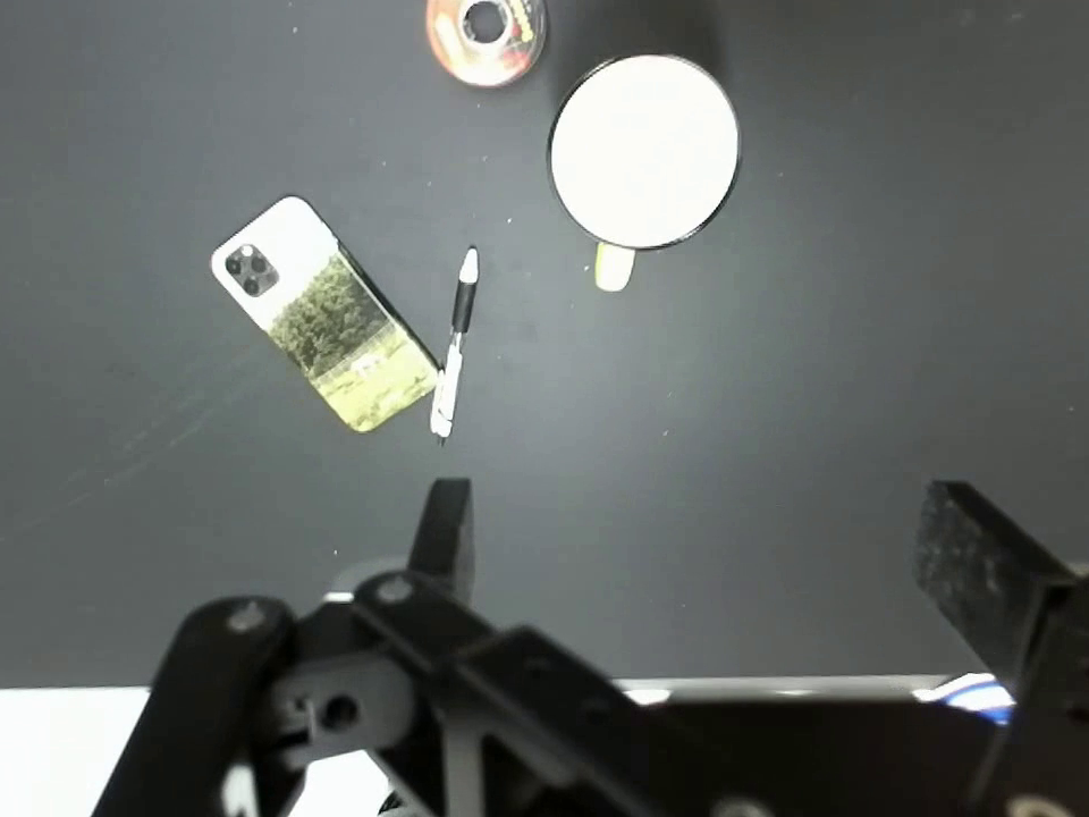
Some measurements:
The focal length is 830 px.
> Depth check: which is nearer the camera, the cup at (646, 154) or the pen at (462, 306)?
the cup
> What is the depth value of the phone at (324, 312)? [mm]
529 millimeters
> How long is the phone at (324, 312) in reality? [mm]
150 millimeters
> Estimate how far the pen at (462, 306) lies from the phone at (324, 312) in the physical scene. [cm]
8.7 centimeters
